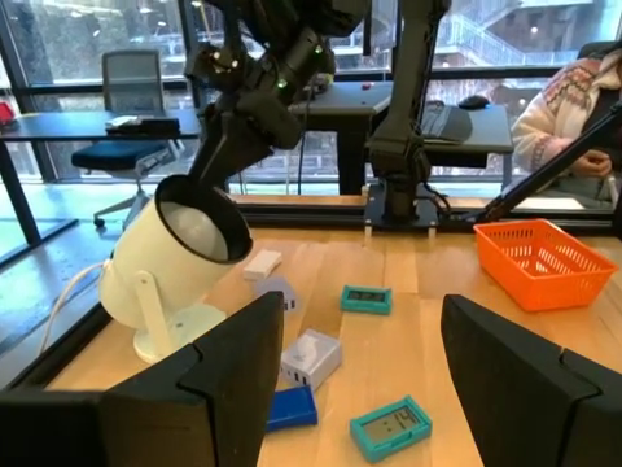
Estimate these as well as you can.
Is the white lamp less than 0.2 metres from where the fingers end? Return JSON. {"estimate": false}
